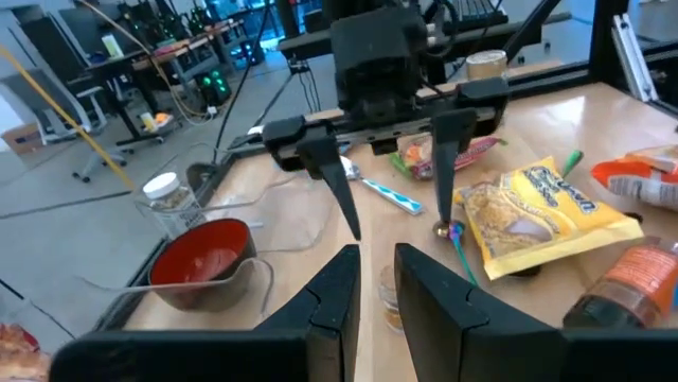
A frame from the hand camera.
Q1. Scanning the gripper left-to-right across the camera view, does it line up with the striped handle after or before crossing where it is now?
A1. after

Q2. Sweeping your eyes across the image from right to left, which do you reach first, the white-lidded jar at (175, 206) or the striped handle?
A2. the striped handle

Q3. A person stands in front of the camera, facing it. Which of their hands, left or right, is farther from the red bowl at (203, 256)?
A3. left

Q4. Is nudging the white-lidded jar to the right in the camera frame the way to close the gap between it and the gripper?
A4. yes

